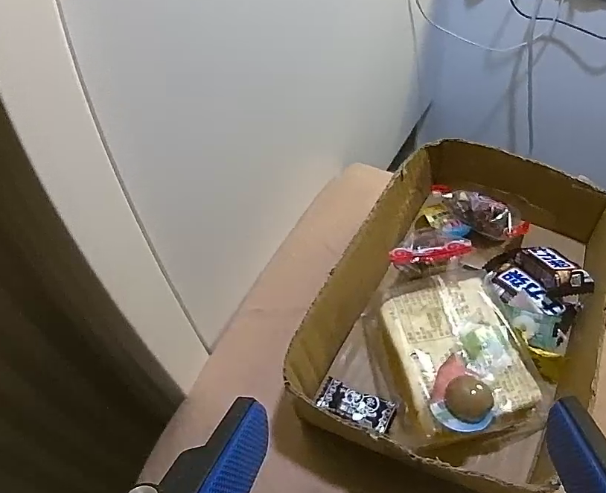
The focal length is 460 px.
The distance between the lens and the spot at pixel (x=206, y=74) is 9.7 in.
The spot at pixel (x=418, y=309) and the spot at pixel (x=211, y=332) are 6.0 in apart.
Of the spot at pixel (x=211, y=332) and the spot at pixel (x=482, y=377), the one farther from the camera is the spot at pixel (x=211, y=332).
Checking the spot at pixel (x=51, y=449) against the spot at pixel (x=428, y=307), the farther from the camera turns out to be the spot at pixel (x=51, y=449).
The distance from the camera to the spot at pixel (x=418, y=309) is 10.9 in.
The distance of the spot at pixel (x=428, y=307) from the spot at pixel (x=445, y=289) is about 0.8 in.
